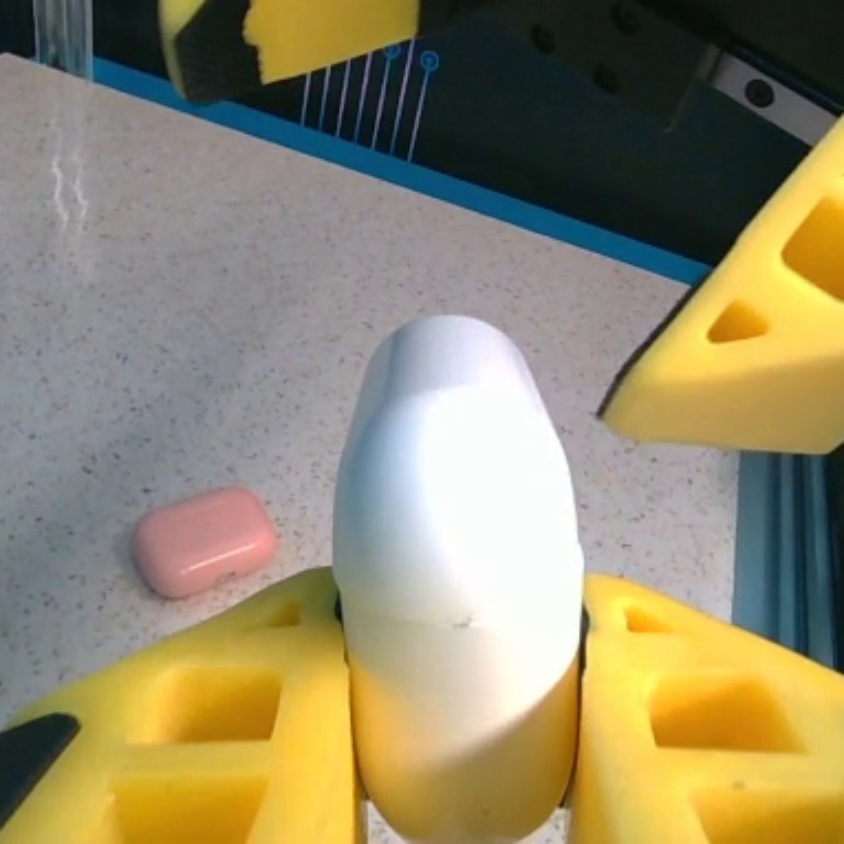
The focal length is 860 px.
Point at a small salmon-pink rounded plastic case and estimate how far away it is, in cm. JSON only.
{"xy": [201, 538], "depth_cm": 37.2}
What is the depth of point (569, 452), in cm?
50.2
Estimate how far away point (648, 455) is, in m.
0.51
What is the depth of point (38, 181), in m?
0.62
